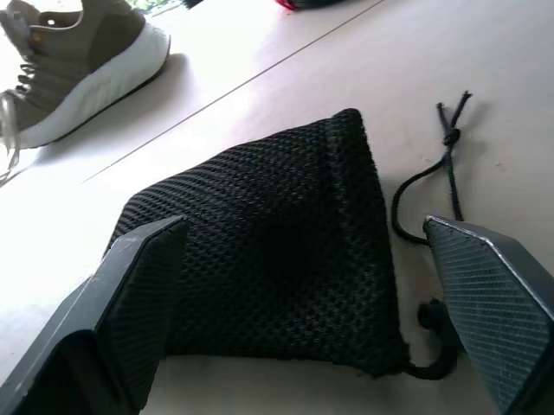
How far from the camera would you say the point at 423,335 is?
0.10 meters

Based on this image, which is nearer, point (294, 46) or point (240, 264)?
point (240, 264)

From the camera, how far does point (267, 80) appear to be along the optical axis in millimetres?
275

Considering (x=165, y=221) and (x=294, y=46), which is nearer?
(x=165, y=221)

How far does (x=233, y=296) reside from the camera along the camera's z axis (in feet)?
0.40

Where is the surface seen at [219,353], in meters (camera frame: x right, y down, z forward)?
(-0.020, 0.052, 0.122)

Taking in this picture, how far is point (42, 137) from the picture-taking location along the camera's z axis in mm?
400

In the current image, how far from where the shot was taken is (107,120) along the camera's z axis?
38.9 cm

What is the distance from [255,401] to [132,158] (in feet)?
0.78

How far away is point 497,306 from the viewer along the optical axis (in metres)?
0.07

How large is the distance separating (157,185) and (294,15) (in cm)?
27.4

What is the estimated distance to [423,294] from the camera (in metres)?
0.11

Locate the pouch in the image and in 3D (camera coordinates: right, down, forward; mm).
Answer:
(269, 260), at (-3, 19, 123)

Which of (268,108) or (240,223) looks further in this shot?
(268,108)

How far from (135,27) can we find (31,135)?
0.574 ft

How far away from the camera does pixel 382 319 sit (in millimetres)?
99

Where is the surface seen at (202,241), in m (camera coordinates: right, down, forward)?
(-0.029, 0.013, 0.135)

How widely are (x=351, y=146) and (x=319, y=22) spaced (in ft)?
0.76
